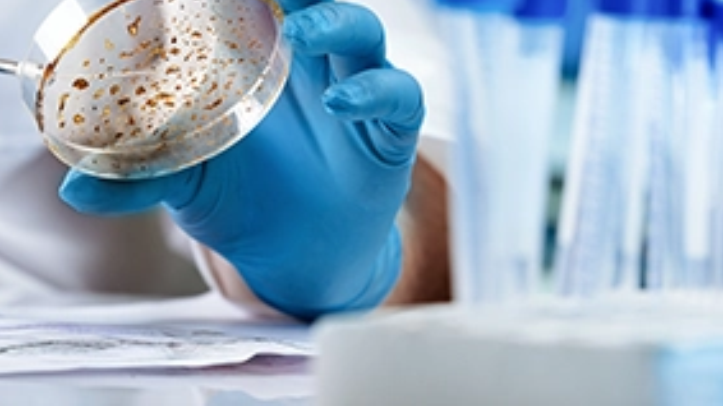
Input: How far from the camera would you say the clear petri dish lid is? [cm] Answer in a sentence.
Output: The clear petri dish lid lies at roughly 94.6 centimeters from the camera.
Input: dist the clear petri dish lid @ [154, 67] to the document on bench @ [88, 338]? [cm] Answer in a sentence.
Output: The clear petri dish lid @ [154, 67] and the document on bench @ [88, 338] sit about 11.1 centimeters from each other.
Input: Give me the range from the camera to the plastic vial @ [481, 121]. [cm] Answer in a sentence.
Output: The z-distance from the camera to the plastic vial @ [481, 121] is 92.7 centimeters.
